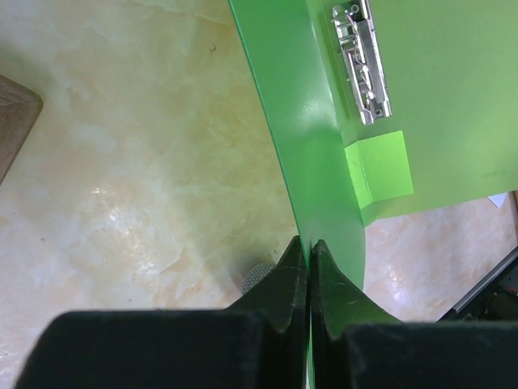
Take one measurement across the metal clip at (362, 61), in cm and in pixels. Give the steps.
Actual size ~ 2.8 cm
Opposite edges: (346, 65), (380, 58)
Size in pixels = sqrt((380 - 346)**2 + (65 - 58)**2) = 35 px
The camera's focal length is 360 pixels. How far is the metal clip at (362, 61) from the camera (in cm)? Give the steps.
Depth = focal length * actual size / size in pixels = 360 * 2.8 / 35 = 28.8 cm
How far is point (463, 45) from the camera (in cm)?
28.2
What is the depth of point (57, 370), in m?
0.030
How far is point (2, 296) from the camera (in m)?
0.221
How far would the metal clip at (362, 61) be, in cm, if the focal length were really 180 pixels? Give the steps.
Depth = focal length * actual size / size in pixels = 180 * 2.8 / 35 = 14.4 cm
